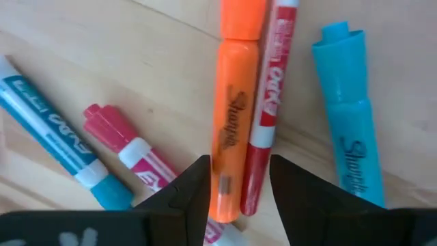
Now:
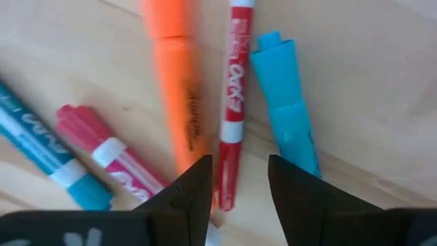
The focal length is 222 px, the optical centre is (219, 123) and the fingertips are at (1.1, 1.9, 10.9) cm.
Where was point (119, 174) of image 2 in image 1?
[145, 175]
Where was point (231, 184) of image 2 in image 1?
[256, 189]
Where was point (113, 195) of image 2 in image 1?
[134, 195]
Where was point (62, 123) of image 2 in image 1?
[89, 122]
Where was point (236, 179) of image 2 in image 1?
[262, 184]
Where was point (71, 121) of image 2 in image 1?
[98, 121]
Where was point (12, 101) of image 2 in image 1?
[40, 101]
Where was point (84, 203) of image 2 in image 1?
[106, 203]
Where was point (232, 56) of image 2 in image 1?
[274, 58]
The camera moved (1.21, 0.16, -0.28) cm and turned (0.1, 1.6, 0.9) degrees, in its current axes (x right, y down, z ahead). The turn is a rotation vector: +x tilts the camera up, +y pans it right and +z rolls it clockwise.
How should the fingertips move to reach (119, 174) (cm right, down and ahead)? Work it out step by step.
In image 1: (145, 175)
Lens distortion: small
Without the rotation = (145, 175) rotated by (-0.1, -1.6, -0.9) degrees = (139, 177)
Parallax in x = 139 − 119 = 20 px
Pixels from centre = 139 − 219 = -80 px
Depth = (focal length × move right − pixels from centre × move ahead) ÷ parallax = (222 × 1.21 − (-80) × (-0.28)) ÷ 20 = (268.62 − 22.4) ÷ 20 = 246.22 ÷ 20 = 12.3 cm
Right of the camera = (x − centre x) × depth ÷ focal length = (119 − 219) × 12.3 ÷ 222 = -5.5 cm
Down from the camera = (y − centre y) × depth ÷ focal length = (174 − 123) × 12.3 ÷ 222 = 2.8 cm
Offset = (right, down, depth) − fingertips = (-5.5, 2.8, 12.3) − (1.1, 1.9, 10.9) = (-6.6, 0.9, 1.4) cm
Is that point where the fingertips would close? no
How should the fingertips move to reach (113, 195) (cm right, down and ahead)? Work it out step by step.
In image 1: (134, 195)
Lens distortion: small, but the parallax is too slight for a reliable depth
Depth ≈ 15.1 cm
Right of the camera = (x − centre x) × depth ÷ focal length = (113 − 219) × 15.1 ÷ 222 = -7.2 cm
Down from the camera = (y − centre y) × depth ÷ focal length = (195 − 123) × 15.1 ÷ 222 = 4.9 cm
Offset = (right, down, depth) − fingertips = (-7.2, 4.9, 15.1) − (1.1, 1.9, 10.9) = (-8.3, 3.0, 4.2) cm
Is that point where the fingertips would close? no
